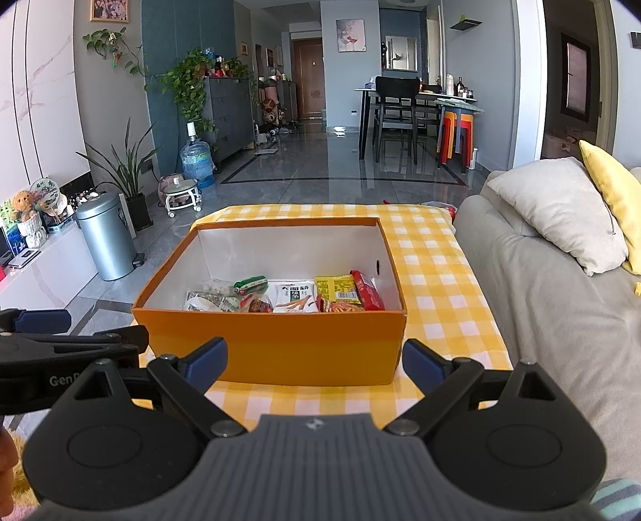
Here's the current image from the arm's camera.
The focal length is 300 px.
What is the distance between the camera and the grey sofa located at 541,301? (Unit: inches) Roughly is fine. Roughly 19 inches.
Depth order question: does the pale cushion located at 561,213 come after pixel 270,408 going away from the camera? yes
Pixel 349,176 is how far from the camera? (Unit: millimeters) Depth: 2394 millimeters.
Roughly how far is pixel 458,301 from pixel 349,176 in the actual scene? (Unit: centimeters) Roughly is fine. 212 centimeters
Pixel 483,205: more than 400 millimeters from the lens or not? yes
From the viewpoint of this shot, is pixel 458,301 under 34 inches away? yes
